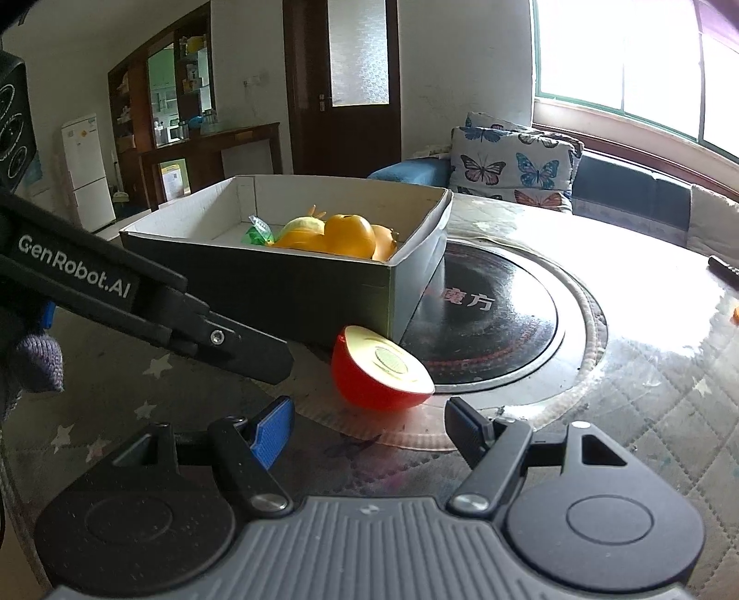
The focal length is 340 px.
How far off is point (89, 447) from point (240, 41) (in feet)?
9.749

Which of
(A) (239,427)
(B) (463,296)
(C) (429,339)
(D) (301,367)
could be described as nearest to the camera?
(A) (239,427)

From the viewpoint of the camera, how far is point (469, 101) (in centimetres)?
159.6

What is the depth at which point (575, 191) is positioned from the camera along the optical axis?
1439 millimetres

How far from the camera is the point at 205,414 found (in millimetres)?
181

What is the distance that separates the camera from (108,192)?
3.001 m

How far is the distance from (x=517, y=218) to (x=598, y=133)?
2117 mm

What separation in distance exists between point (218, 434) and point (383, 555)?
0.059 m

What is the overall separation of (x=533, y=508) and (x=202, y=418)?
183mm

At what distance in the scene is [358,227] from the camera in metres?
0.207

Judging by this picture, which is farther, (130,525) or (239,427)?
(239,427)

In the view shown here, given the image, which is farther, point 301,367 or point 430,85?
point 430,85

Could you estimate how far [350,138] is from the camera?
2.227m

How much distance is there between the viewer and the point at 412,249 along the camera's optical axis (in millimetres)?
199

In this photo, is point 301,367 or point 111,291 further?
point 301,367

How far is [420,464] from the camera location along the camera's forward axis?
0.511ft

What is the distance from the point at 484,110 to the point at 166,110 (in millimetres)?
3921

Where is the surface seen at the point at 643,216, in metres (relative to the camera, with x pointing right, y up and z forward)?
(1.407, 0.530, 1.290)

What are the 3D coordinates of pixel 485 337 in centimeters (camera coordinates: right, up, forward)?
(8.4, -1.3, 24.0)

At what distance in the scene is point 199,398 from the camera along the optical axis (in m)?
0.191

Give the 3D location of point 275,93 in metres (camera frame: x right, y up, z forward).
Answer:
(-0.692, 1.663, 2.062)

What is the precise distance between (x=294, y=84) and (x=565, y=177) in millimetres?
1884

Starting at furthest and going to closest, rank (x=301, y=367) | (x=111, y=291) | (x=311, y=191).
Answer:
1. (x=311, y=191)
2. (x=301, y=367)
3. (x=111, y=291)
